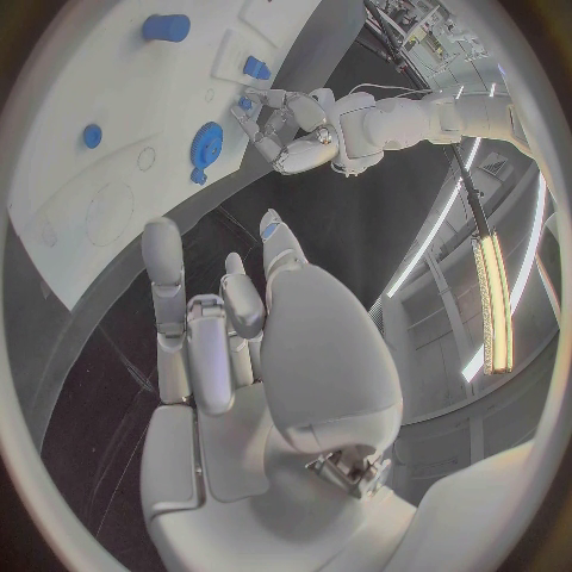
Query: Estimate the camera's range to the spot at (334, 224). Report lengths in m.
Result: 0.893 m
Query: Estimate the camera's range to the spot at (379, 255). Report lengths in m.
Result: 0.944 m
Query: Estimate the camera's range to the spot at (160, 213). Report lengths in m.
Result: 0.192 m
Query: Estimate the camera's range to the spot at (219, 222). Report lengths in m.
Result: 0.896 m
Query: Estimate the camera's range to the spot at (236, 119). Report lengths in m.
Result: 0.211 m
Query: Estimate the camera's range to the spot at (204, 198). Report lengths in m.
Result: 0.298 m
